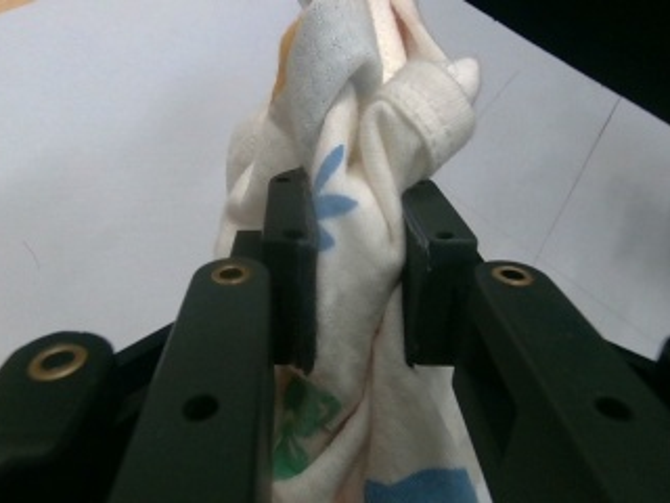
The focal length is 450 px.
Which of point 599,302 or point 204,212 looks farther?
point 599,302

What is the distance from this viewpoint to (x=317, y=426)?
94mm

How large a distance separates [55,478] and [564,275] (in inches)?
12.95

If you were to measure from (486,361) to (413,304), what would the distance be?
0.055 ft

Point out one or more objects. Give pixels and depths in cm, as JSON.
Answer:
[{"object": "cloth", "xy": [354, 189], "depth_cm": 9.2}]

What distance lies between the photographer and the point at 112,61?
0.305 meters

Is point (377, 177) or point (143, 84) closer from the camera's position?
point (377, 177)

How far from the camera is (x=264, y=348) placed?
0.062 m

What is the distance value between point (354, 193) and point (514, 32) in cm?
49.9

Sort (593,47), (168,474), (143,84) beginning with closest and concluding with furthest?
(168,474) → (143,84) → (593,47)

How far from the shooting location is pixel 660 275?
1.127 ft

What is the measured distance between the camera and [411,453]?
0.298 feet

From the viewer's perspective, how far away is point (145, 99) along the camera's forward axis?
0.296 metres

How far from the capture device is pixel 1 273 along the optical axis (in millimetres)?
216

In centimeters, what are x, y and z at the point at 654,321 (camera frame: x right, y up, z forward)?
(21.9, -4.8, 31.9)

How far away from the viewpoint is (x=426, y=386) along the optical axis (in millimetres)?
91

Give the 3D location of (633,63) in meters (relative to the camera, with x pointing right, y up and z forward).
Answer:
(0.322, 0.203, 0.501)

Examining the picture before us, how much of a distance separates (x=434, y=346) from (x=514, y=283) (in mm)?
20
